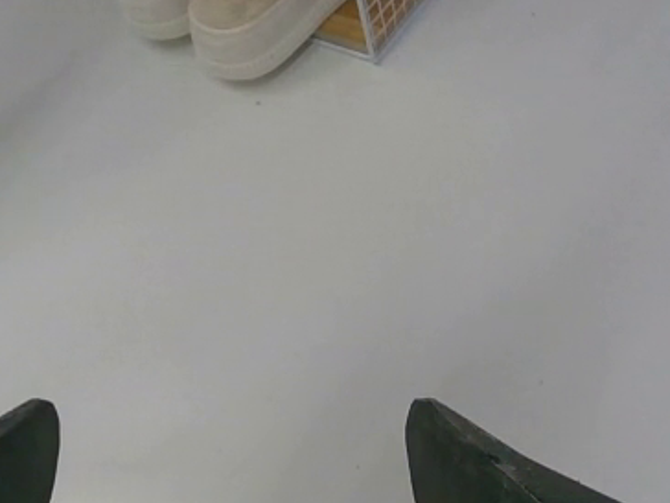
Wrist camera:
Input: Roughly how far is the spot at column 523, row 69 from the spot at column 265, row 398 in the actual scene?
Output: I'd say 29.0 cm.
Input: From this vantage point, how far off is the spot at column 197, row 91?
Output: Estimated at 58.6 cm.
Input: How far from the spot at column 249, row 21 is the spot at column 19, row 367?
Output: Estimated: 29.6 cm.
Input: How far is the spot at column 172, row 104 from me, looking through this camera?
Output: The camera is 58.5 cm from the spot at column 172, row 104.
